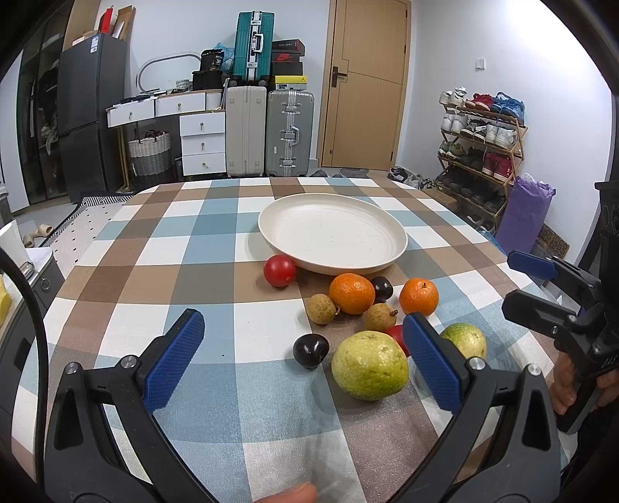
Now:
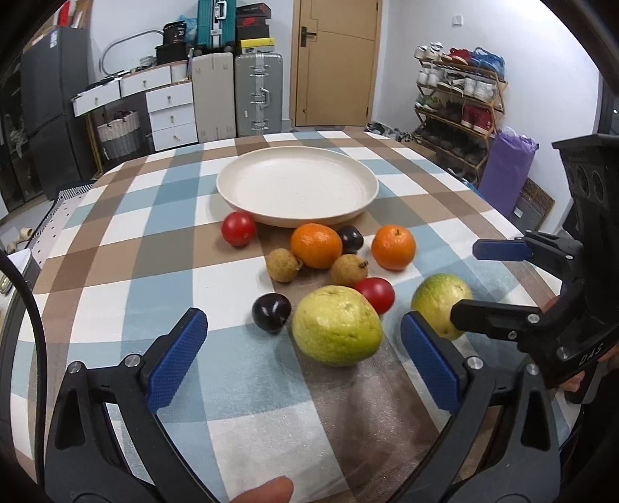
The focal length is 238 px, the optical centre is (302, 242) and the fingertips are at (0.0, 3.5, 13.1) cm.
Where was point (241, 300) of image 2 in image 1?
[280, 337]
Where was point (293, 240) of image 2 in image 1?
[332, 288]
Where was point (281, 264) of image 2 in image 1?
[322, 308]
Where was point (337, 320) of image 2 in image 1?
[375, 360]
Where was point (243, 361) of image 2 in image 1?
[280, 392]
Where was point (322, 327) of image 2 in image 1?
[362, 365]
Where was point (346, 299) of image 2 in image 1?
[383, 343]
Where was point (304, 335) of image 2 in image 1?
[345, 372]
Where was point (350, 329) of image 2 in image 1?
[385, 368]
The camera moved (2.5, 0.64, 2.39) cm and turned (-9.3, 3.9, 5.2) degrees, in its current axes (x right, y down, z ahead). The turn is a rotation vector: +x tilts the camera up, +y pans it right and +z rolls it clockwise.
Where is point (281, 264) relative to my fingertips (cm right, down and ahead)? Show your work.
In image 1: (322, 308)
Lens distortion: small
Corrected for the turn = (322, 308) rotated by (9.3, -3.9, -5.2) degrees = (309, 266)
Parallax in x = 309 - 281 = 28 px
Pixels from centre = 309 - 302 = 7 px
Depth = (focal length * move right - pixels from centre * move ahead) / parallax = (238 * 2.5 - 7 * 2.39) / 28 = (595 - 16.73) / 28 = 578.27 / 28 = 20.7 cm
Right of the camera = (x - centre x) * depth / focal length = (281 - 302) * 20.7 / 238 = -1.8 cm
Down from the camera = (y - centre y) * depth / focal length = (264 - 242) * 20.7 / 238 = 1.9 cm
From the fingertips = (right, down, depth) - fingertips = (-1.8, 1.9, 20.7) - (0.0, 3.5, 13.1) = (-1.8, -1.6, 7.6) cm
Between the fingers? no
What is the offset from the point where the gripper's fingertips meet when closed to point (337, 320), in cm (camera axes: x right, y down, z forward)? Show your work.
In image 1: (375, 360)
Lens distortion: too large to triangulate
Depth ≈ 11.7 cm
Right of the camera ≈ 1.8 cm
Down from the camera ≈ 4.0 cm
From the fingertips = (right, down, depth) - fingertips = (1.8, 4.0, 11.7) - (0.0, 3.5, 13.1) = (1.8, 0.5, -1.4) cm
Between the fingers? yes
